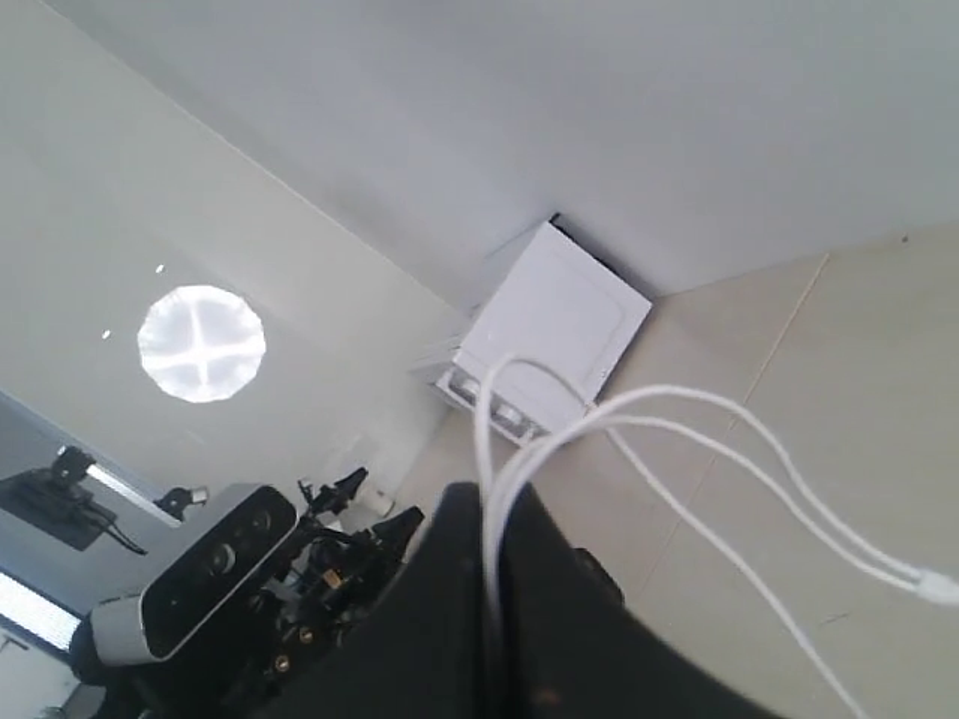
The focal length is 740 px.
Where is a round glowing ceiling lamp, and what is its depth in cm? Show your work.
Position in the image: (201, 340)
Opposite edges: (145, 318), (256, 369)
Span in pixels = sqrt((256 - 145)^2 + (369 - 318)^2) = 122 px
Actual span ≈ 33.3 cm
Distance = focal length * actual span / span in pixels = 740 * 33.3 / 122 = 202.0 cm
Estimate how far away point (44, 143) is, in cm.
202.4
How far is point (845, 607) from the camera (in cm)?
60.0
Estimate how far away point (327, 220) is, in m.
2.200
